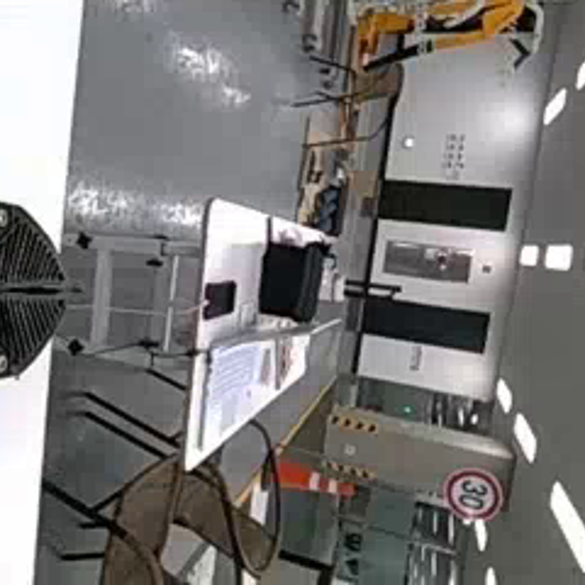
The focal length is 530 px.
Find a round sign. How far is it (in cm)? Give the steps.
Pixel: (474, 493)
Edges: (444, 494), (500, 494)
Size in pixels = 500 - 444 = 56 px
True size: about 46.8 cm
Depth = focal length * true size / size in pixels = 530 * 46.8 / 56 = 442.9 cm
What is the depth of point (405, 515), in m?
9.265
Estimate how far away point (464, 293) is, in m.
8.543
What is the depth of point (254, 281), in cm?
142.7
